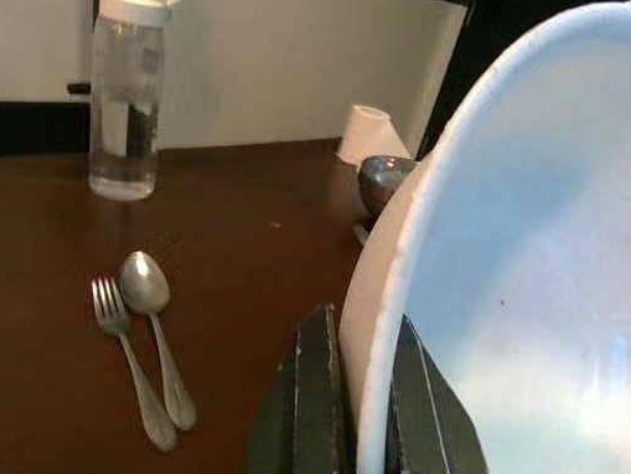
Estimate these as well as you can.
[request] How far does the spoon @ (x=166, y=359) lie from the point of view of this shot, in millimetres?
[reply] approximately 373 mm
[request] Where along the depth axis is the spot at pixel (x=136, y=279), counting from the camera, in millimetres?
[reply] approximately 421 mm
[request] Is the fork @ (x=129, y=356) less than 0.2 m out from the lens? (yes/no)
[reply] no
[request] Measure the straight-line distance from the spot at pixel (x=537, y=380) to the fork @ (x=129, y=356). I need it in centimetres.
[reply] approximately 30.0 cm
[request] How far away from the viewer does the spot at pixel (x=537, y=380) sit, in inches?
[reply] approximately 5.5 in
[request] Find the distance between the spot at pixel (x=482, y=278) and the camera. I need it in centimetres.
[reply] approximately 13.4 cm
